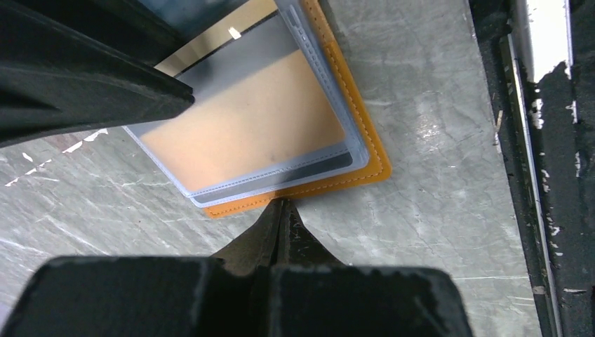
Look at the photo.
### How far do you reckon the flat orange leather-like card holder at [375, 153] is from point [523, 27]?
(A) 256 millimeters
(B) 121 millimeters
(C) 58 millimeters
C

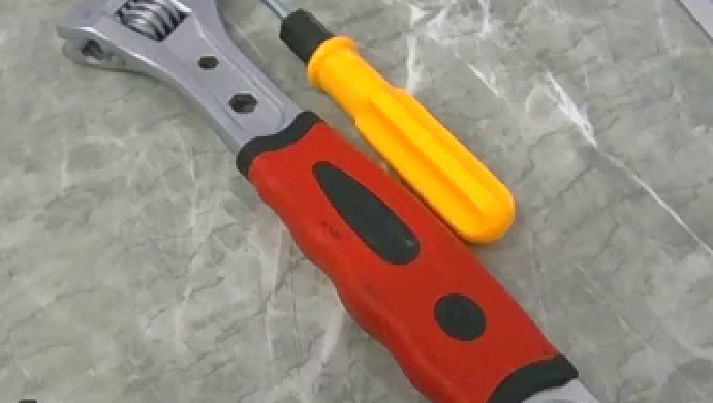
### How far do you reckon the wrench at [370, 259] is from point [385, 153]?
(A) 57 millimeters
(B) 86 millimeters
(C) 38 millimeters
(D) 128 millimeters
C

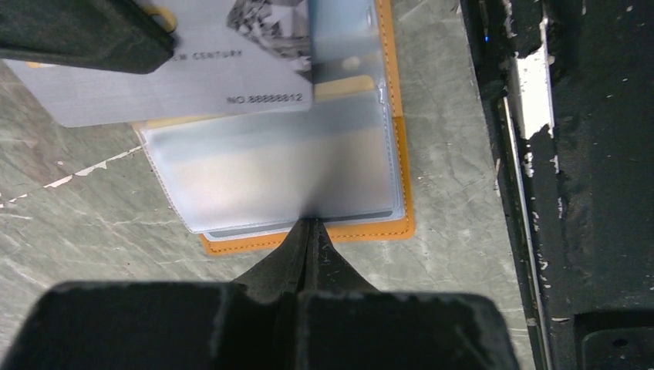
### How far do you reckon point [302, 43] is from the card holder at [403, 176]?
(A) 65 millimeters
(B) 32 millimeters
(C) 16 millimeters
A

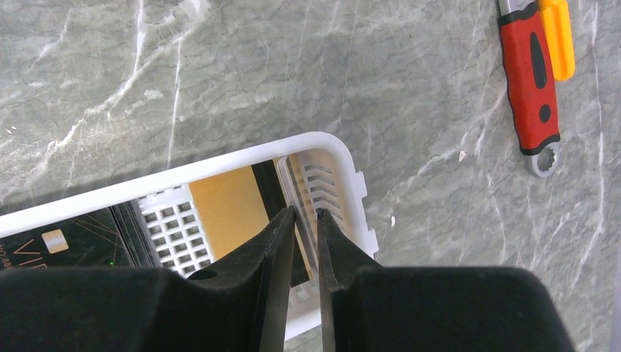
### How far do you reckon the gold-brown card at [227, 209] is from point [514, 70]?
(A) 146 millimeters
(B) 94 millimeters
(C) 225 millimeters
C

